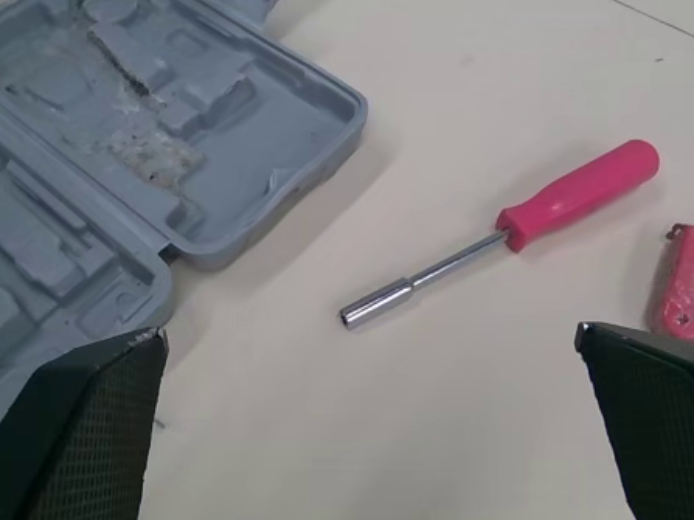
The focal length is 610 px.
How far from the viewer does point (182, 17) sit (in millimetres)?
364

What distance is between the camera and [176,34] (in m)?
0.357

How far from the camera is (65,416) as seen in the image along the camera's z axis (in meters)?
0.065

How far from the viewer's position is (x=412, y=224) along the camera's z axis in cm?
31.0

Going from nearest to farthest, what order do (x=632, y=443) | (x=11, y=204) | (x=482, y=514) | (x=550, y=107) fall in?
(x=632, y=443)
(x=482, y=514)
(x=11, y=204)
(x=550, y=107)

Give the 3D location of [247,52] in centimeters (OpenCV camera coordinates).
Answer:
(-5.7, -11.9, 35.1)

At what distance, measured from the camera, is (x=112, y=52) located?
0.342 metres

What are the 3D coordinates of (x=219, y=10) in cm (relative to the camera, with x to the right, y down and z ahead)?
(-7.5, -14.6, 35.8)

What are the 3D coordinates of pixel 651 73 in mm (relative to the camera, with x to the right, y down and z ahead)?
(187, -114, 387)

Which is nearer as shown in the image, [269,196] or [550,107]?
[269,196]

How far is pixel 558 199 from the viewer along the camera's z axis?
30.4 centimetres

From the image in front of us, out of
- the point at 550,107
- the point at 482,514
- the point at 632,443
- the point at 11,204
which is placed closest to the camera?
the point at 632,443

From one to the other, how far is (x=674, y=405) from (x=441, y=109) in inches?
11.64

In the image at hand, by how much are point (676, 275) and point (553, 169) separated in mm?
85

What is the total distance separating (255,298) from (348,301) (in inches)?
1.70

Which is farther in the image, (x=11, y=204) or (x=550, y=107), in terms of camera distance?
(x=550, y=107)

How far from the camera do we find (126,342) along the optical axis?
0.087 metres

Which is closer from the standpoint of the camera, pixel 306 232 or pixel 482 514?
pixel 482 514

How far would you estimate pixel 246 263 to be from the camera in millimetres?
289

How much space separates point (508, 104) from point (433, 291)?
13.6 cm

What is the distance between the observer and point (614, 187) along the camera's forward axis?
31.3cm

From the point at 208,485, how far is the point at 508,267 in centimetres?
17.2

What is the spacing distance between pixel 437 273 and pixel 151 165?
15.2 cm
